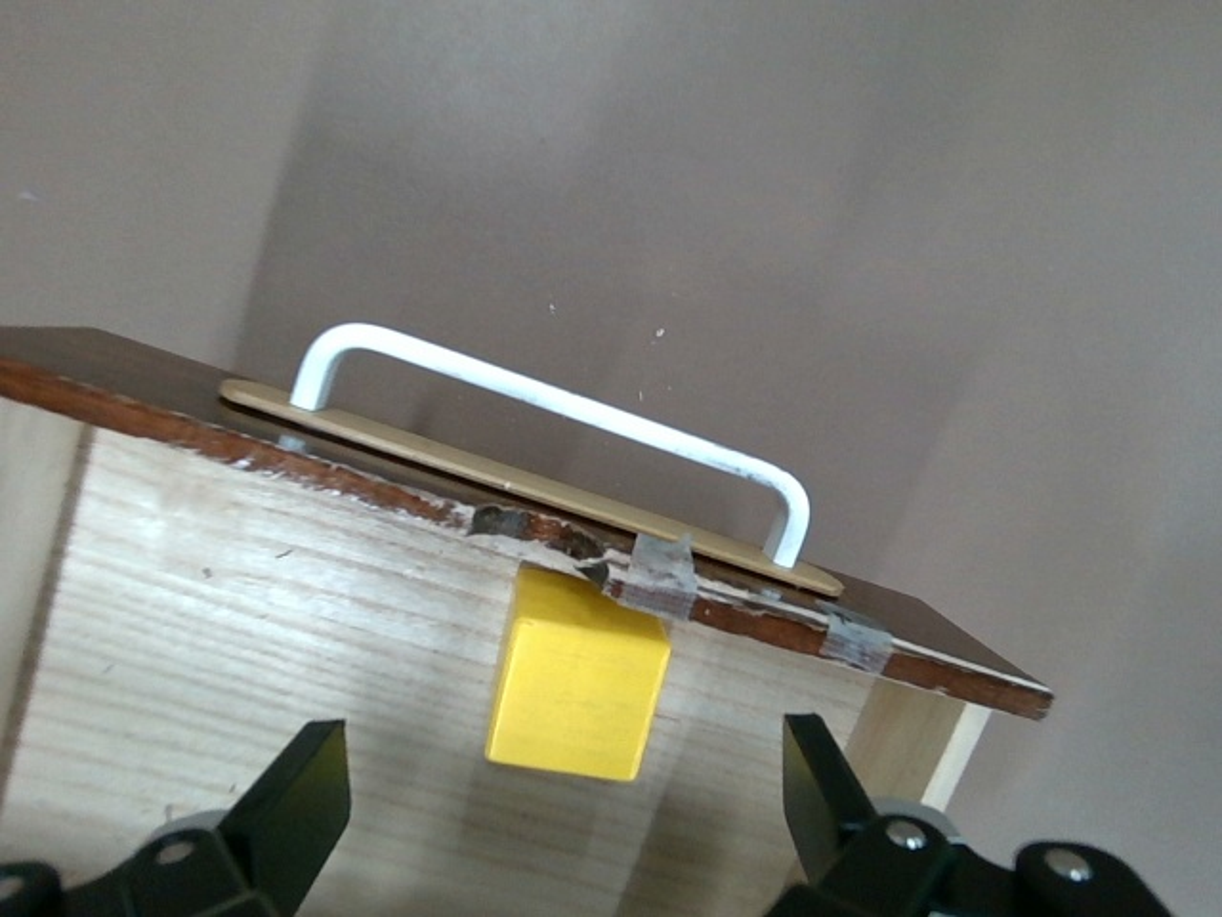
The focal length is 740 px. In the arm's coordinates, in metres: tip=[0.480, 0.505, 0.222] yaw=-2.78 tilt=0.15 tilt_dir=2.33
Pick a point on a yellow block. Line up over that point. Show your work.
Yellow block: at (583, 660)
Going straight down, the gripper lands at: (565, 595)
Offset right in the picture ≈ 0.005 m
Offset up in the picture ≈ -0.016 m
Picture right, in the arm's axes = (cos(yaw), sin(yaw)) = (cos(-2.78), sin(-2.78)) = (-0.935, -0.354)
Picture up, in the arm's axes = (-sin(yaw), cos(yaw)) = (0.354, -0.935)
Move = offset right × picture right + offset up × picture up = 0.005 × (-0.935, -0.354) + (-0.016) × (0.354, -0.935) = (-0.010, 0.013) m
New position = tip + move = (0.480, 0.505) + (-0.010, 0.013) = (0.470, 0.518) m
Distance to move = √((-0.010)² + 0.013²) = 0.016 m
Lined up before the move (within 0.02 m)? 0.016 < 0.02, so yes
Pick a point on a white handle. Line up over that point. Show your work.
White handle: at (319, 362)
Going straight down, the gripper lands at: (565, 595)
Offset right in the picture ≈ -0.070 m
Offset up in the picture ≈ 0.074 m
Picture right, in the arm's axes = (cos(yaw), sin(yaw)) = (cos(-2.78), sin(-2.78)) = (-0.935, -0.354)
Picture up, in the arm's axes = (-sin(yaw), cos(yaw)) = (0.354, -0.935)
Move = offset right × picture right + offset up × picture up = -0.070 × (-0.935, -0.354) + 0.074 × (0.354, -0.935) = (0.092, -0.044) m
New position = tip + move = (0.480, 0.505) + (0.092, -0.044) = (0.572, 0.461) m
Distance to move = √(0.092² + (-0.044)²) = 0.102 m
Lined up before the move (within 0.02 m)? 0.102 ≥ 0.02, so no
